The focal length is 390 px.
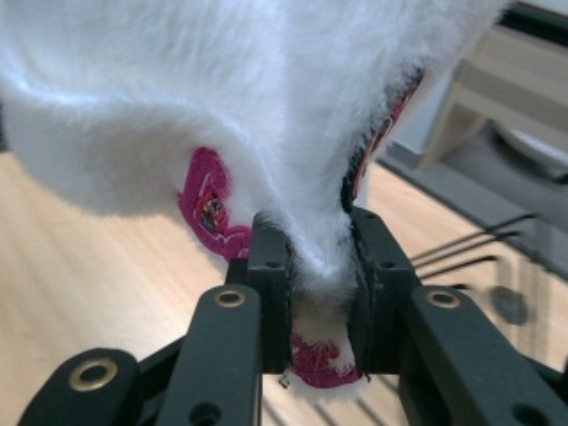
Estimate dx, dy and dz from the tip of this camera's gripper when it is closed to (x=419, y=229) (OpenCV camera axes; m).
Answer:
(0.160, 0.015, 0.366)

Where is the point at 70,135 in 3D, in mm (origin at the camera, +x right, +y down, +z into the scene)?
(-56, -20, 101)

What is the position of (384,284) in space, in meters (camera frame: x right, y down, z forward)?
(0.020, 0.014, 0.076)

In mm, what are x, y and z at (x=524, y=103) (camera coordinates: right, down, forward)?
(769, -349, 1229)

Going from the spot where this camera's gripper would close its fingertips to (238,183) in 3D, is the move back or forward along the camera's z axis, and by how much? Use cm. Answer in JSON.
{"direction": "back", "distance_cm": 1.8}

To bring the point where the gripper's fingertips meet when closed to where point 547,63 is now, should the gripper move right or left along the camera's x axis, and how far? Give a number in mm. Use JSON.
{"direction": "right", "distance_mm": 774}

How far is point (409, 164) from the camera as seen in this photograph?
1.58m

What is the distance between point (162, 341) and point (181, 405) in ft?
1.05

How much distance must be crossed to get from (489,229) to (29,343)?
1.42 meters

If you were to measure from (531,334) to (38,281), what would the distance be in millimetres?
488

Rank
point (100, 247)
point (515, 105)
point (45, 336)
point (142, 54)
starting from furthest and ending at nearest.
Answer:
point (515, 105), point (100, 247), point (45, 336), point (142, 54)

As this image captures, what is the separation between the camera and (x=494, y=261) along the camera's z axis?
45.3 cm

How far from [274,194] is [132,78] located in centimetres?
4.6

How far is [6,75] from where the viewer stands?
0.323 feet

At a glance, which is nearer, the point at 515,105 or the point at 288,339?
the point at 288,339

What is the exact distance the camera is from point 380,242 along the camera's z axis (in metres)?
0.09

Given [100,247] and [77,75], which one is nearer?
[77,75]

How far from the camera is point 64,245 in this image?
1.318ft

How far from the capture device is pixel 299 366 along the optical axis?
3.99 inches

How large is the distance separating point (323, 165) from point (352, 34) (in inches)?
1.02

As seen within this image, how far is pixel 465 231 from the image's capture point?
48.4cm

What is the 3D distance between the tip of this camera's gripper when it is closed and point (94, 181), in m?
0.07

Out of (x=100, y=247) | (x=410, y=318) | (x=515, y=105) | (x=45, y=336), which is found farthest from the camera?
(x=515, y=105)

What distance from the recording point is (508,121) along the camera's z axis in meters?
1.29

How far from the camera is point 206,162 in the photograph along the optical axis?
10.0cm

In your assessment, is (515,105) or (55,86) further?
(515,105)

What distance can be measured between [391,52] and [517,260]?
1.551 feet
